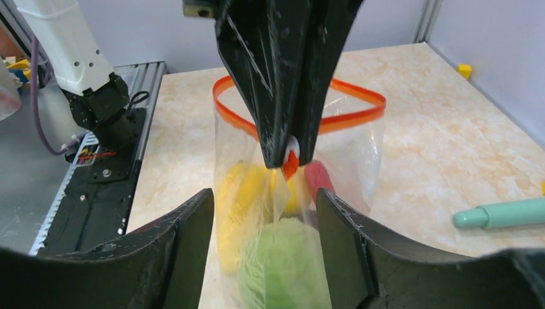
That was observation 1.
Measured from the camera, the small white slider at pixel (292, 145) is 14.2 cm away.
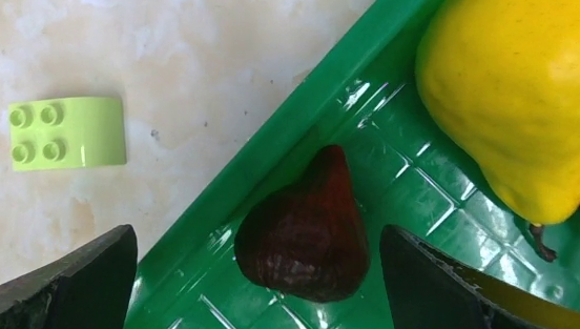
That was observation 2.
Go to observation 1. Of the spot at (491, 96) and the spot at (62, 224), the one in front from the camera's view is the spot at (62, 224).
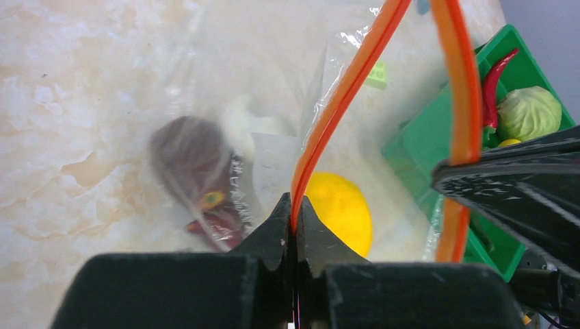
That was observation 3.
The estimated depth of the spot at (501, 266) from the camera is 39.2 cm.
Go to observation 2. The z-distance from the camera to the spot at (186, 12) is 20.8 cm.
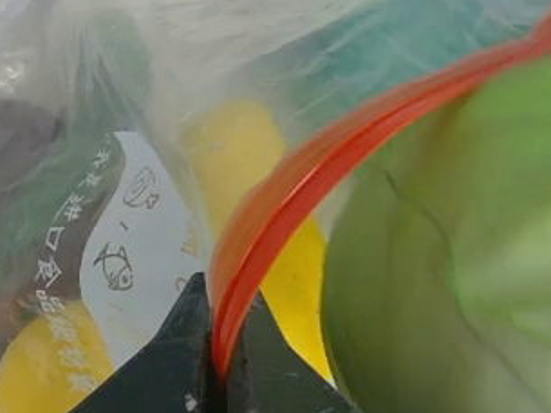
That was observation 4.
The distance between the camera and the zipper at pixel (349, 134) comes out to 11.5 cm.
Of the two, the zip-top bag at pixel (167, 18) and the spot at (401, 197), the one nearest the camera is the spot at (401, 197).
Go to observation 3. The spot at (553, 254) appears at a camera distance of 14.0 cm.
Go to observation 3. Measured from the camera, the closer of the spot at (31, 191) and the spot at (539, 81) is the spot at (31, 191).
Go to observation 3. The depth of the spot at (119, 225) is 27.3 cm.
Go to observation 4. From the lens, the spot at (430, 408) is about 10.7 cm away.
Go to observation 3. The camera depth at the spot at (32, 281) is 24.1 cm.
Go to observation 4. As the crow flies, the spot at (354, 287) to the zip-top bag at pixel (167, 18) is 26.9 cm.
